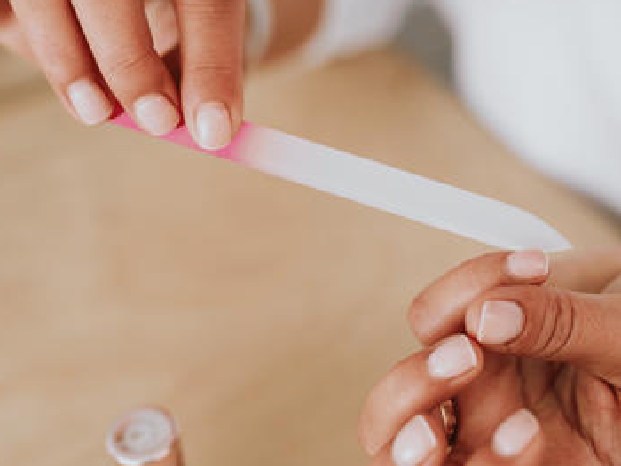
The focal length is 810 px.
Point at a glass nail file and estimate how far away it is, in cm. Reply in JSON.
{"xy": [378, 186], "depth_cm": 21.3}
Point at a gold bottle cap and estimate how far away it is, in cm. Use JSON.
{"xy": [151, 461], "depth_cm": 20.7}
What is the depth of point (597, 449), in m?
0.226
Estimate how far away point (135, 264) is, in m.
0.332
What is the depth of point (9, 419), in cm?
28.1
